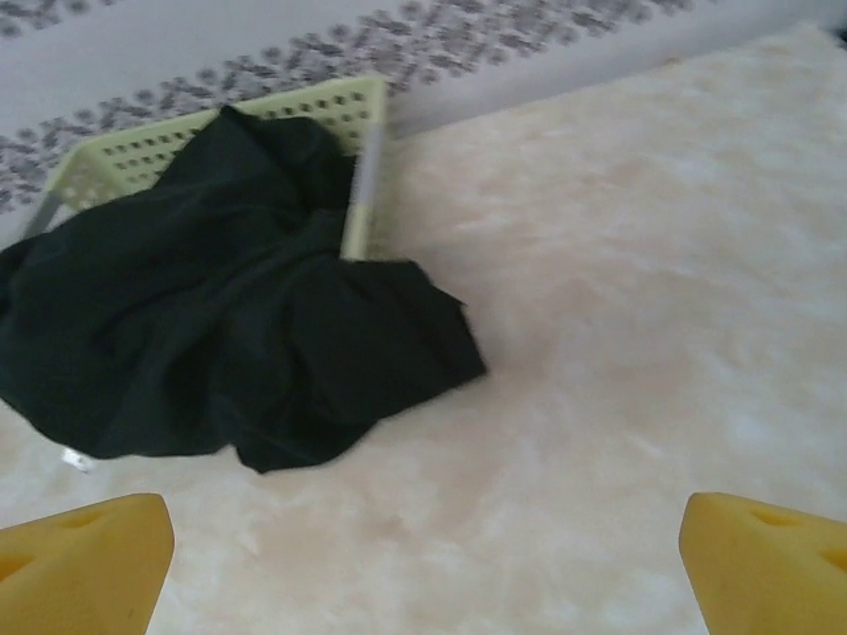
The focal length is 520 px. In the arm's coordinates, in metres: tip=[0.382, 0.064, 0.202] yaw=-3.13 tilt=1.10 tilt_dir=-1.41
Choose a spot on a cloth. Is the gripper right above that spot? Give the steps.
Cloth: at (192, 318)
Where the gripper would land: (536, 629)
Gap right in the image ≈ -0.151 m
Gap up in the image ≈ 0.138 m
Image right, in the arm's axes = (cos(yaw), sin(yaw)) = (cos(-3.13), sin(-3.13)) = (-1.000, -0.012)
Image up, in the arm's axes = (-sin(yaw), cos(yaw)) = (0.012, -1.000)
Move = gap right · image right + gap up · image up = -0.151 · (-1.000, -0.012) + 0.138 · (0.012, -1.000) = (0.153, -0.136) m
Target = tip + move = (0.382, 0.064) + (0.153, -0.136) = (0.535, -0.072) m
Distance to move = √(0.153² + (-0.136)²) = 0.205 m
Lined up (within 0.02 m)? 0.205 ≥ 0.02, so no
